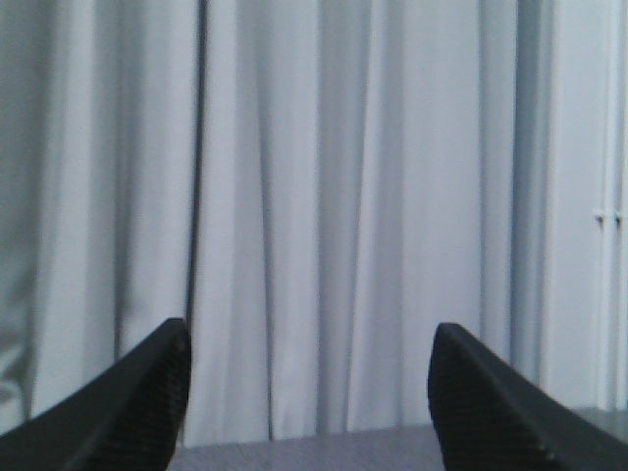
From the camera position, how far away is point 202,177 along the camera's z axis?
2.122 ft

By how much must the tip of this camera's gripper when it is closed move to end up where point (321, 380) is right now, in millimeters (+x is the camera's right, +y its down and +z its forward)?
(10, 214, 613)

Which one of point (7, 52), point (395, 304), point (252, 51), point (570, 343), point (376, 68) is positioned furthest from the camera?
point (570, 343)

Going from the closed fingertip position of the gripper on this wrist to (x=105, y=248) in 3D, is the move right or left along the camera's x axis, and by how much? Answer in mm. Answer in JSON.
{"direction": "left", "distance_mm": 254}

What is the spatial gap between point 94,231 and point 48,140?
5.23 inches

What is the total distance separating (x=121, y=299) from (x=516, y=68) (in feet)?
2.466

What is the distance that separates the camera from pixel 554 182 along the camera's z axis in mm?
881

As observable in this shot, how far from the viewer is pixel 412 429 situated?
2.477 ft

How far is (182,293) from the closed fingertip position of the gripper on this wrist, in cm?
54.8

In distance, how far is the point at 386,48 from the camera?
2.429 feet

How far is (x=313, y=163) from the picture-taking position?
26.99 inches

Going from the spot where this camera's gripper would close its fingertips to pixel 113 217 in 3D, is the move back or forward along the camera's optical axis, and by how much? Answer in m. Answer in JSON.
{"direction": "forward", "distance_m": 0.487}

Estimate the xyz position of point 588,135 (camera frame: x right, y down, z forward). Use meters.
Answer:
(0.509, -0.148, 0.909)

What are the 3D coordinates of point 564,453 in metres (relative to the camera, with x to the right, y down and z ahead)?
(0.035, 0.033, 0.068)

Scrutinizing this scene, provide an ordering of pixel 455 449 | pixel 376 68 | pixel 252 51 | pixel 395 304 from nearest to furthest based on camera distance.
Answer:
1. pixel 455 449
2. pixel 252 51
3. pixel 376 68
4. pixel 395 304

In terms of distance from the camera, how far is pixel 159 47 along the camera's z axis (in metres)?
0.640

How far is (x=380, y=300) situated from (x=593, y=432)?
68.4cm

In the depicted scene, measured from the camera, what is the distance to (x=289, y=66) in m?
0.702

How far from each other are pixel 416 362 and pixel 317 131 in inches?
16.21

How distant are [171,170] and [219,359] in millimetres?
258

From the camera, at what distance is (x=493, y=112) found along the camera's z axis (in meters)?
0.839

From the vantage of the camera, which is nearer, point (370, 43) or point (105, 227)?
point (105, 227)

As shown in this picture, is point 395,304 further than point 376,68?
Yes

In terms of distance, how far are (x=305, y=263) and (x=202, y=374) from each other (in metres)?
0.202

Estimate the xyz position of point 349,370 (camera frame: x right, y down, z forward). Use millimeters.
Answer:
(53, 233, 732)

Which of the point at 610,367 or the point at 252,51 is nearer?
the point at 252,51

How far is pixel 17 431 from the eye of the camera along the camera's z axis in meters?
0.068
